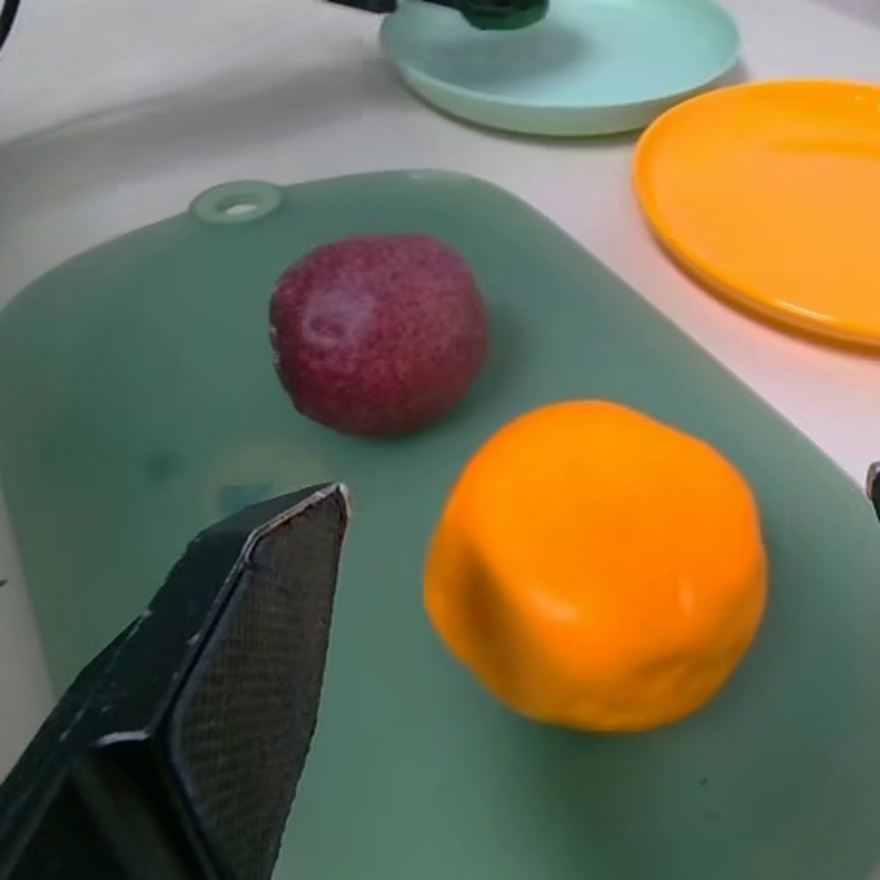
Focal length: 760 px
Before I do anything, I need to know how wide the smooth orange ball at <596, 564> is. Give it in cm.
roughly 7 cm

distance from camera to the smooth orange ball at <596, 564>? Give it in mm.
roughly 139 mm

